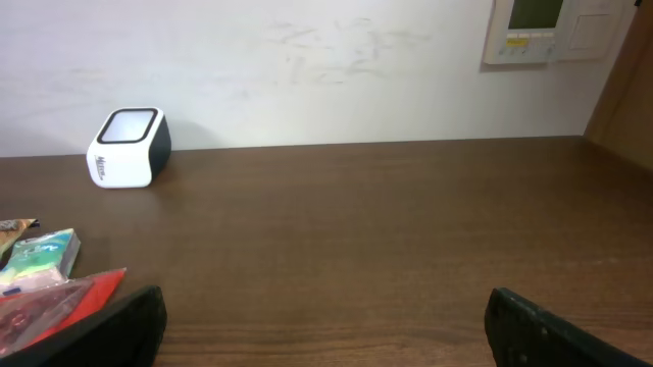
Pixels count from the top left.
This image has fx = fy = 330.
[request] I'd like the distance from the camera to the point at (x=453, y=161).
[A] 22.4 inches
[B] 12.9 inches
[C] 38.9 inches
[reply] [A]
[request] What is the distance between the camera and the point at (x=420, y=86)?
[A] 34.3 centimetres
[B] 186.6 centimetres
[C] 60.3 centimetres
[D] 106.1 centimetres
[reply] [C]
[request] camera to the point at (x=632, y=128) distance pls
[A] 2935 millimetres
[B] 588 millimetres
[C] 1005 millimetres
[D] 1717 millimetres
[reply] [B]
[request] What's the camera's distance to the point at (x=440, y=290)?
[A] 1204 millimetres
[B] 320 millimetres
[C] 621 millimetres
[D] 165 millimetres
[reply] [B]
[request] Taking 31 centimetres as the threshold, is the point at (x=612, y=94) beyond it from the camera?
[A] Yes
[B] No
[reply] [A]
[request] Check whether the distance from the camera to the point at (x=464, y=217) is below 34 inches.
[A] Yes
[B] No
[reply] [A]
